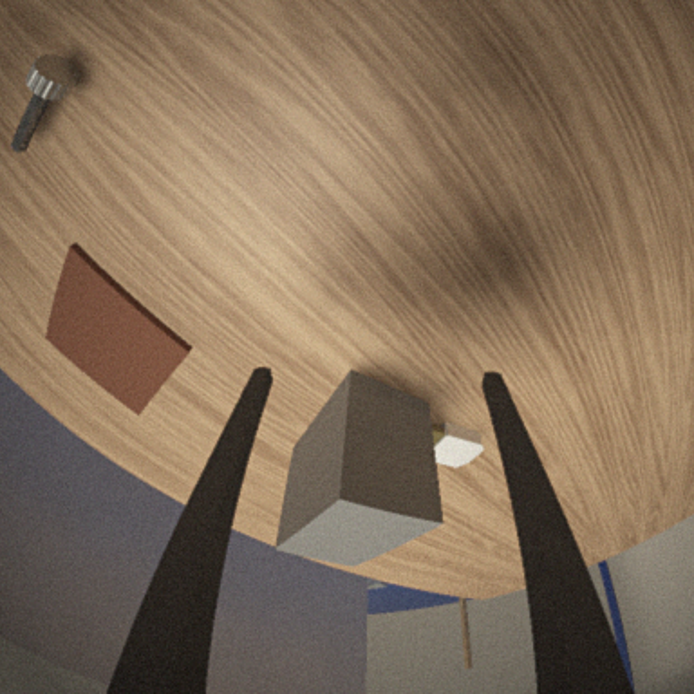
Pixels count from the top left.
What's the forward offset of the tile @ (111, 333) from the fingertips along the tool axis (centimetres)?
approx. 3.8 cm
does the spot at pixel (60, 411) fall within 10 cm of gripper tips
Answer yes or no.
no
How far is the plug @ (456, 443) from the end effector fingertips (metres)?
approx. 0.100 m
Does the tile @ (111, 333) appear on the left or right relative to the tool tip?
left
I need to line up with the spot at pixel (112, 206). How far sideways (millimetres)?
left: 115 mm
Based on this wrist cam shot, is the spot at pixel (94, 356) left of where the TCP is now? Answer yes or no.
yes
